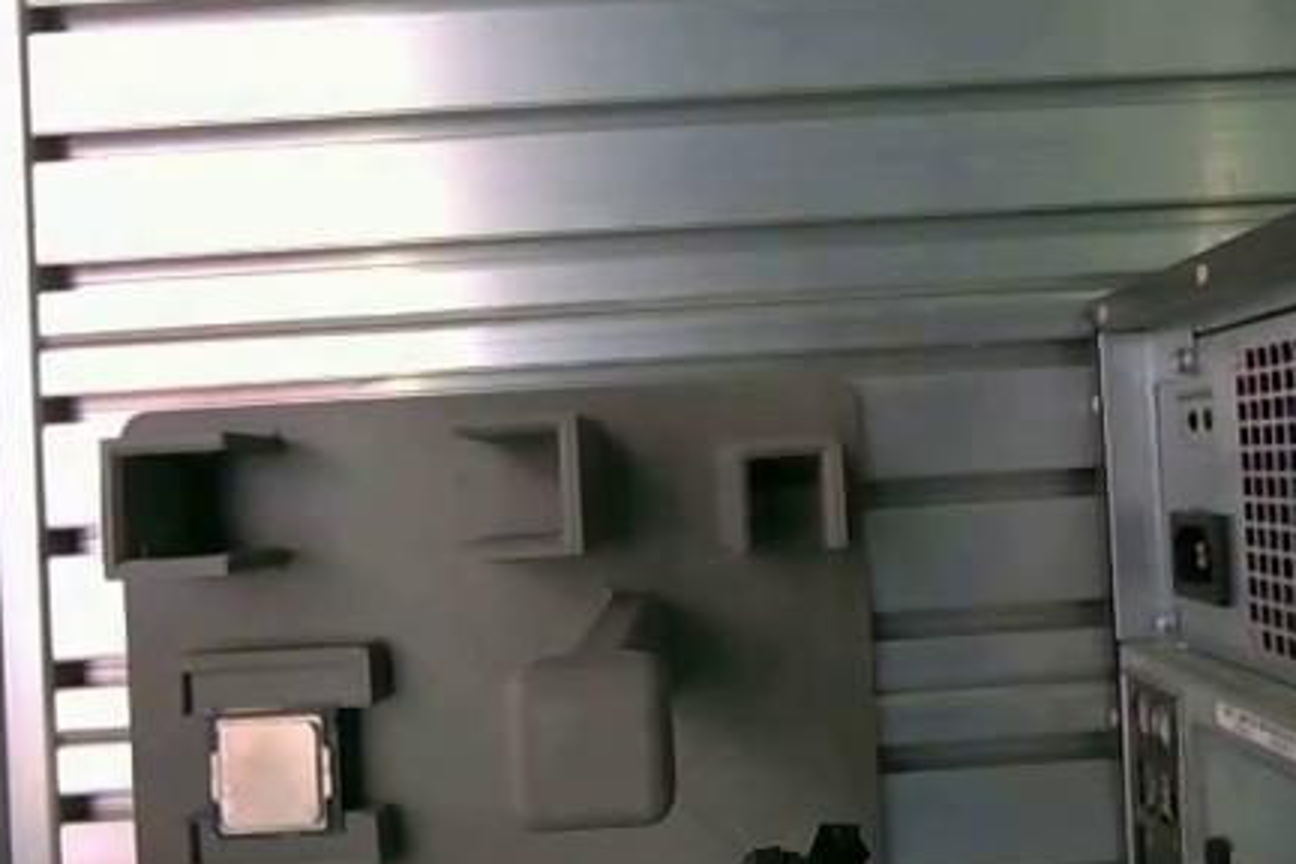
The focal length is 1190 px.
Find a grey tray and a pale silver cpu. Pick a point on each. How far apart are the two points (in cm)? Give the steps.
Grey tray: at (763, 724), depth ~ 35.2 cm
Pale silver cpu: at (274, 769), depth ~ 33.5 cm
Offset across the image ~ 13.9 cm
Depth offset = 35.2 - 33.5 = 1.7 cm
Total distance = sqrt(offset across the image**2 + depth offset**2) = sqrt(13.9**2 + 1.7**2) = 14.0 cm
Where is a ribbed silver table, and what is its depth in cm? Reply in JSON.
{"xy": [526, 151], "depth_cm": 36.3}
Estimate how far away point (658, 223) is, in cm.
36.2
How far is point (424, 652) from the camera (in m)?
0.350
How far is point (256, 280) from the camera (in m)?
0.361
